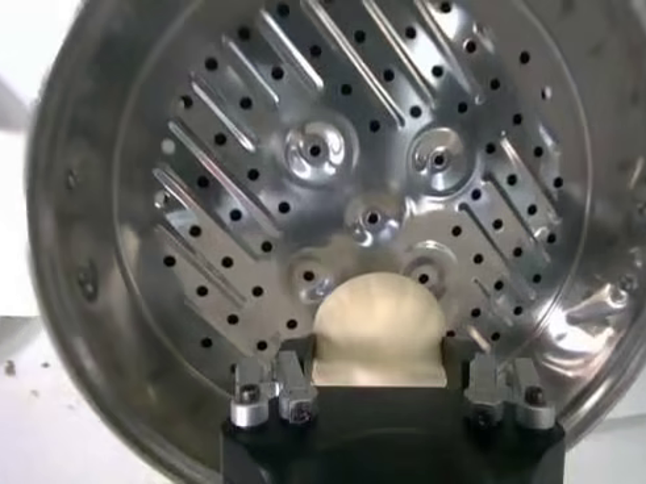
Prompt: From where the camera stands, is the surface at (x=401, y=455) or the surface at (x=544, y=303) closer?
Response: surface at (x=401, y=455)

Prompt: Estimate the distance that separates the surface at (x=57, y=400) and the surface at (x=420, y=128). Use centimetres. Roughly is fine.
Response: 40

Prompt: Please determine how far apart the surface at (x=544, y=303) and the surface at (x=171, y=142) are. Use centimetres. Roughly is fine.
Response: 24

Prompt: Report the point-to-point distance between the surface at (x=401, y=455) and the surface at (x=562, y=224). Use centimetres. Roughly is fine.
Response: 20

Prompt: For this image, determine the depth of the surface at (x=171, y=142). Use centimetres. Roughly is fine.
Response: 23

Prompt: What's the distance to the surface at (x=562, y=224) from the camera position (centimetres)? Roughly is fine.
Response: 26

